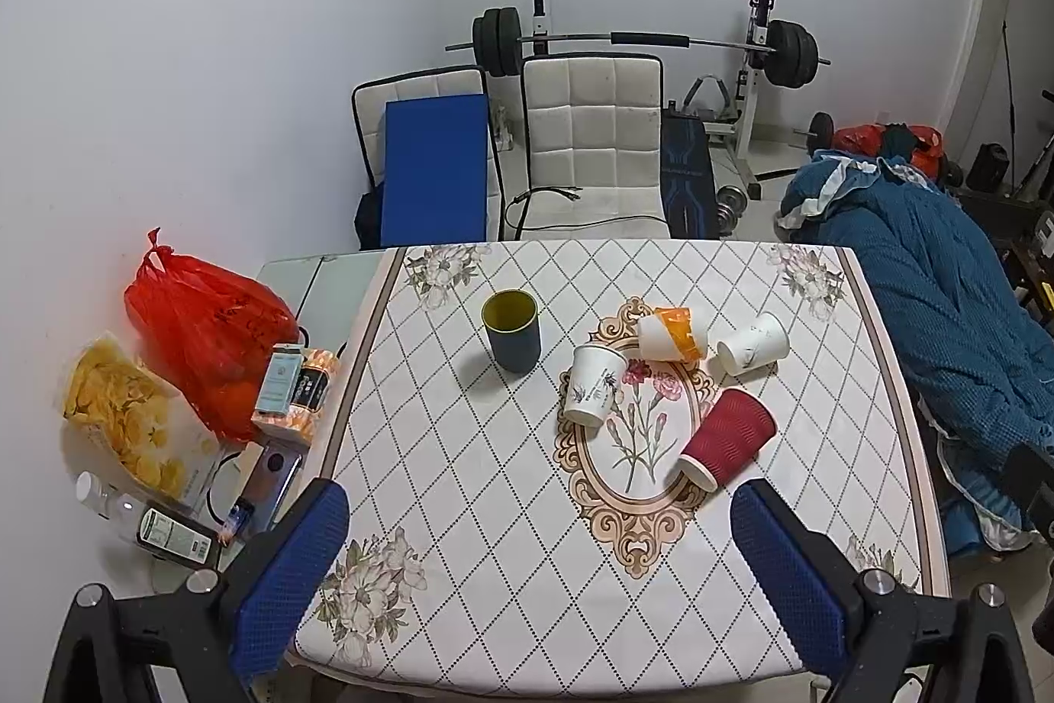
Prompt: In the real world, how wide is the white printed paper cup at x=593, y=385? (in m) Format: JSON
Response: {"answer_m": 0.058}

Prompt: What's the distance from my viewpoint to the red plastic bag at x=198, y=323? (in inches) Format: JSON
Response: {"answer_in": 20.8}

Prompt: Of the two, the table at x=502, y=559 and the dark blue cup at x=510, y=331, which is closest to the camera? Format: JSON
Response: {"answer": "table"}

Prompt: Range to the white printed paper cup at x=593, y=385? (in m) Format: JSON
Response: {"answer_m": 0.552}

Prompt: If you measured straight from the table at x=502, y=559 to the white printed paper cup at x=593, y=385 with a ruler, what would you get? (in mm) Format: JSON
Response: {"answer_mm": 231}

